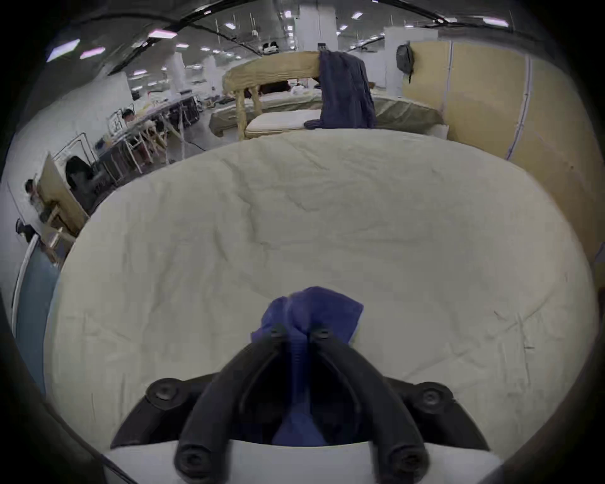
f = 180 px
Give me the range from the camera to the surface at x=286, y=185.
25.1 cm.
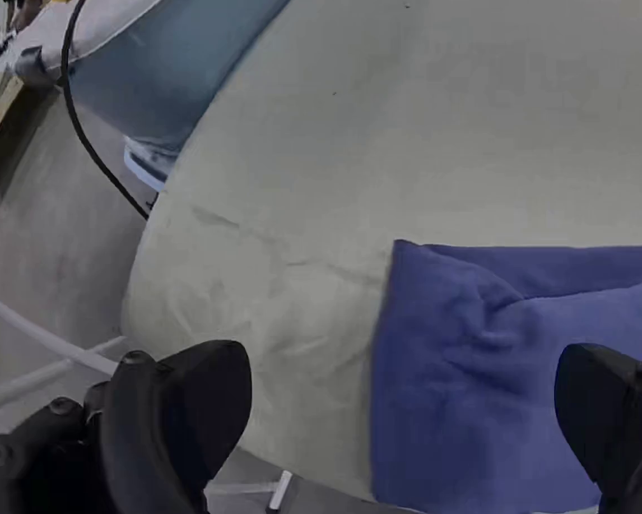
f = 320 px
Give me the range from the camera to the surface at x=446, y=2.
25.2 cm.
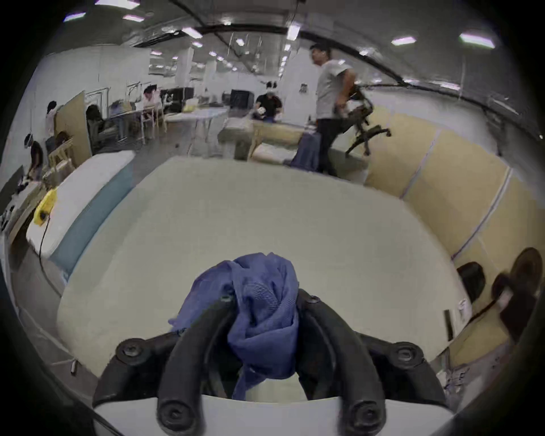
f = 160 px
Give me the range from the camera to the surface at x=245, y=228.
57.9 cm.
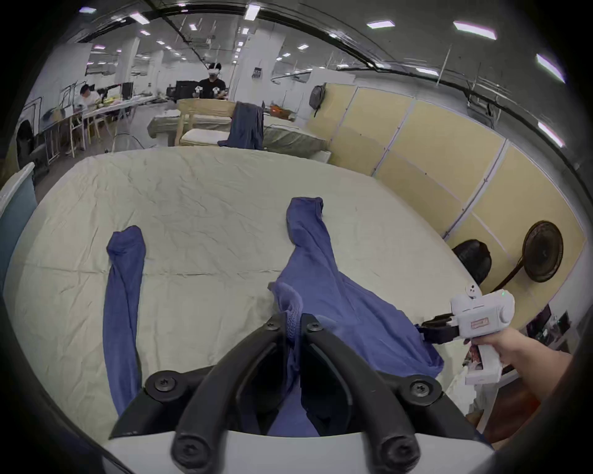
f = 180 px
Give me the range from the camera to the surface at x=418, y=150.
120.8 cm.
